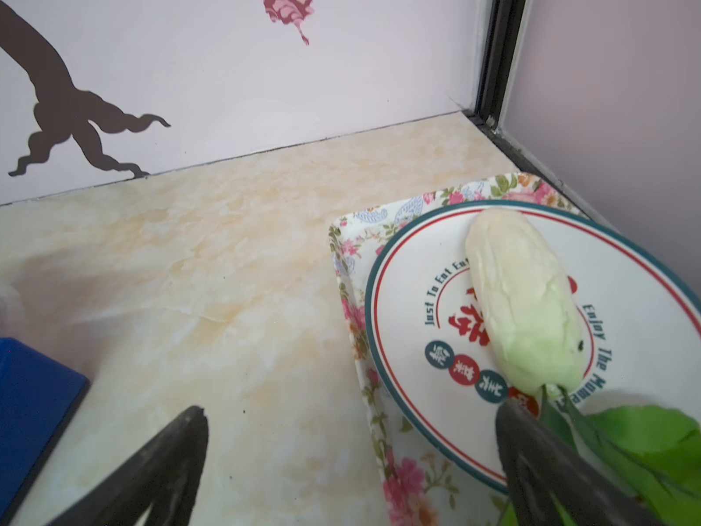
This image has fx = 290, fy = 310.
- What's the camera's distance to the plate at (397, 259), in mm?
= 243
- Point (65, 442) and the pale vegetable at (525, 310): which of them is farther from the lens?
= point (65, 442)
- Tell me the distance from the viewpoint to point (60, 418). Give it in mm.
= 208
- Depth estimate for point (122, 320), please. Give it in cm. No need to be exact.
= 27
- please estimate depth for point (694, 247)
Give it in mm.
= 235
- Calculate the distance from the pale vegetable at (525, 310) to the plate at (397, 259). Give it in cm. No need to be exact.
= 10
